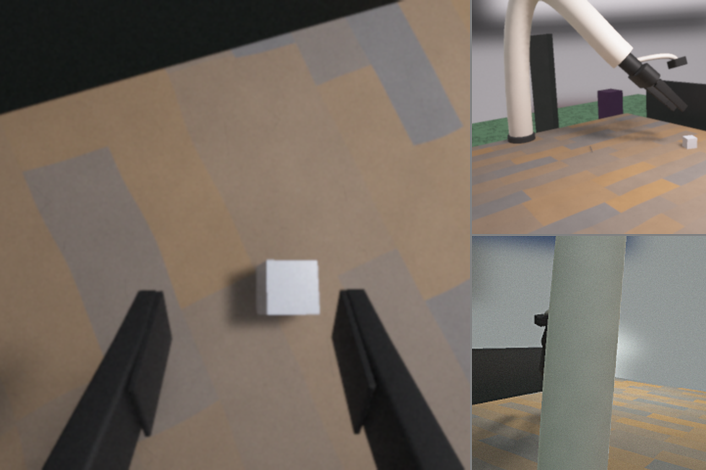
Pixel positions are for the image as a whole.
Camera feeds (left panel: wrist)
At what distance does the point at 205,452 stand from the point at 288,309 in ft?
0.300

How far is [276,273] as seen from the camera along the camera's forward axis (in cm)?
19.4

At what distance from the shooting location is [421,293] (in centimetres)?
23.5

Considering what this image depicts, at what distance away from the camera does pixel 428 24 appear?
28.1cm

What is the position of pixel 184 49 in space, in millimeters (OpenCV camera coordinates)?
(-60, -219, 429)

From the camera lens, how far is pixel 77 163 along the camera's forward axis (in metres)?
0.221

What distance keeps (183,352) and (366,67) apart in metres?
0.238

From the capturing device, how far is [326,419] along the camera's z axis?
0.210 meters

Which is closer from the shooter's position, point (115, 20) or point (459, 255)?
point (459, 255)

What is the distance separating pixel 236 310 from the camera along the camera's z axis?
21.6 centimetres

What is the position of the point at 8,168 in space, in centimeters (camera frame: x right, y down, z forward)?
(-13.0, -3.8, 21.4)

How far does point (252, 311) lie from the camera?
0.217 m

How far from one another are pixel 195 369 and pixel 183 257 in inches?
2.54

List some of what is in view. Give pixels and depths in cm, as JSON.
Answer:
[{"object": "block", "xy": [288, 288], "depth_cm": 19.3}]

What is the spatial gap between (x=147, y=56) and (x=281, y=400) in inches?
15.17

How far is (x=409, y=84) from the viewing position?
26.7 cm

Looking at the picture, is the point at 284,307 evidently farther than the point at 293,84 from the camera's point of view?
No
